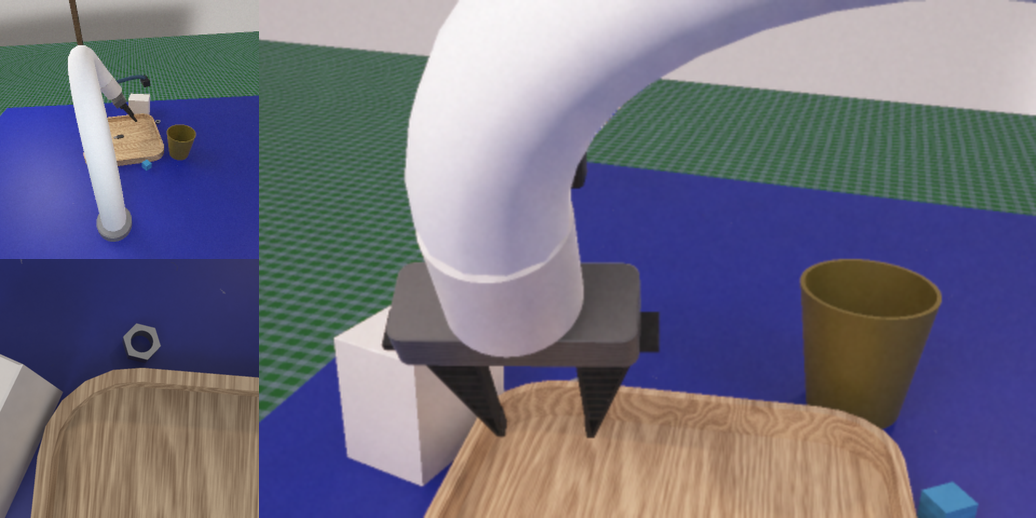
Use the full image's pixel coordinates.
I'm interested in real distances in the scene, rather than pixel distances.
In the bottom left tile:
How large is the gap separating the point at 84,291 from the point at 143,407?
0.08 metres

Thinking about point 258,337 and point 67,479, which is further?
point 258,337

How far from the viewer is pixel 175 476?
0.550 ft

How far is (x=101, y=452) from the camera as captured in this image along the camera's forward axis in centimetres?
16.6

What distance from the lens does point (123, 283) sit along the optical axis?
18.2 centimetres

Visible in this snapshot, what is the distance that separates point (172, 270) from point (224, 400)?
0.09 m

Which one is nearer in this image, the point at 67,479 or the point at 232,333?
the point at 67,479

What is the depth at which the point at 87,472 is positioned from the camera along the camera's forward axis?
16.4 centimetres

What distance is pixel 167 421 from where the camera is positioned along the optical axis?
17.1 centimetres

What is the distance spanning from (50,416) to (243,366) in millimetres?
119

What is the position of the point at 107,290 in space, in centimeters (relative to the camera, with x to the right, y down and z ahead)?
(-1.3, -6.1, 18.0)

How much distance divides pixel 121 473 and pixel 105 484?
11mm

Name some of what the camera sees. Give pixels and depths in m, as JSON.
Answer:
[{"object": "nut", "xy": [145, 333], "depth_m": 0.173}]

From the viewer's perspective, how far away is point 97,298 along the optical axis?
0.18m

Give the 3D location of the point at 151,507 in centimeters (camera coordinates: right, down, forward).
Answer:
(1.2, 6.7, 16.5)

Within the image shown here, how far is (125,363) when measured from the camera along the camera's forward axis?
0.577 ft

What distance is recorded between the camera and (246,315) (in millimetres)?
185
